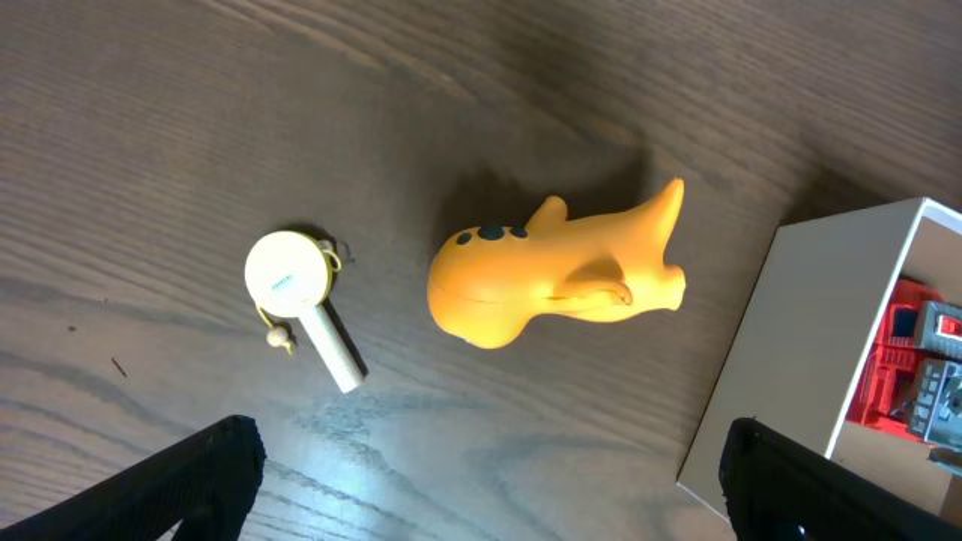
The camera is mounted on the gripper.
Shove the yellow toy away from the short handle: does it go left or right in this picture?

right

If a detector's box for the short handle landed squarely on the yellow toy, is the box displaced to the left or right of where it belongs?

right

